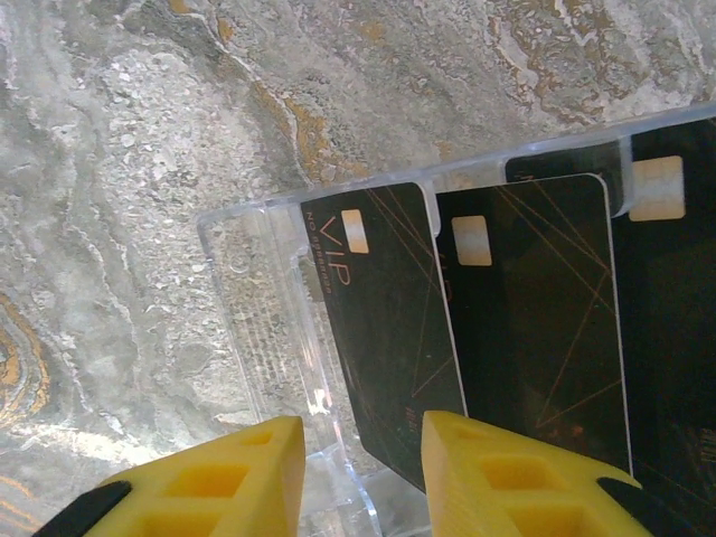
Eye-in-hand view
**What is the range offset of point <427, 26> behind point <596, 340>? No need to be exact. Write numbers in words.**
seventy-one millimetres

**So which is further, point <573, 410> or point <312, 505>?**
point <312, 505>

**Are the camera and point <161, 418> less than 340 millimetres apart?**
yep

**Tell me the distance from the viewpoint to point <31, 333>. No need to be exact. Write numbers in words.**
one hundred forty-one millimetres

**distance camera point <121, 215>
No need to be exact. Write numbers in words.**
one hundred forty-one millimetres

